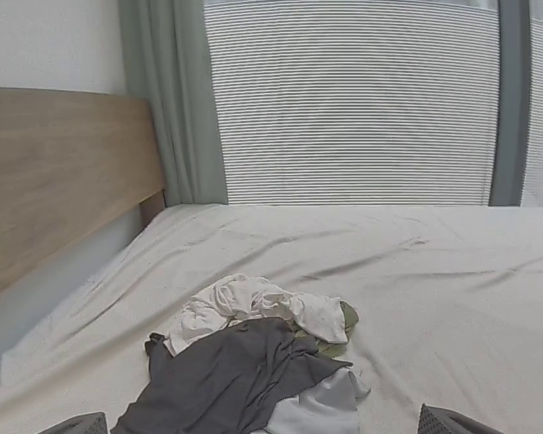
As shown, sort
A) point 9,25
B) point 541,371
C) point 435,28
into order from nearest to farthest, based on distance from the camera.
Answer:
point 541,371 < point 9,25 < point 435,28

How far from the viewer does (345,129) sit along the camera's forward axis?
4.808 feet

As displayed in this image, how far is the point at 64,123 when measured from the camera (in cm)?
77.3

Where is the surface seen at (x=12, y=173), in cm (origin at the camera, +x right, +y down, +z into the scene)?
(-53.1, -10.0, 58.3)

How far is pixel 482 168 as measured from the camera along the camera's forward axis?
1.50 meters

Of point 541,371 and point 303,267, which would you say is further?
point 303,267

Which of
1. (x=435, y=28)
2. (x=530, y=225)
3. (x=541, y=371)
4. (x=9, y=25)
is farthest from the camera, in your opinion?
(x=435, y=28)

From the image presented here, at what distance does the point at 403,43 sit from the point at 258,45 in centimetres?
63.4

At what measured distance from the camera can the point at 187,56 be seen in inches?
48.73

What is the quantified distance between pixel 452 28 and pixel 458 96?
0.31 meters

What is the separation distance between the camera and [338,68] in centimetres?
140.1

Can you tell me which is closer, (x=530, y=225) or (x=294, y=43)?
(x=530, y=225)

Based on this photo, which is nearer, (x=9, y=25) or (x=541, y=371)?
(x=541, y=371)

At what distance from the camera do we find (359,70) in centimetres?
140.0

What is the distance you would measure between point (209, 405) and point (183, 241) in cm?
68.4

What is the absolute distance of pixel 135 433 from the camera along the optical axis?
296 millimetres

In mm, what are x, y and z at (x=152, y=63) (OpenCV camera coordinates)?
(-470, -625, 1257)

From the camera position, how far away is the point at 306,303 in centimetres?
57.8

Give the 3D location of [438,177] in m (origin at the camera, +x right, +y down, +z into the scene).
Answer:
(0.785, -0.195, 1.505)

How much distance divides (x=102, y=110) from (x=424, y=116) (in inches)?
51.48

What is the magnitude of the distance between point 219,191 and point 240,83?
0.48 meters

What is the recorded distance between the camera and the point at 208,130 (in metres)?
1.36

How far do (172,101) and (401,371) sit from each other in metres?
1.23
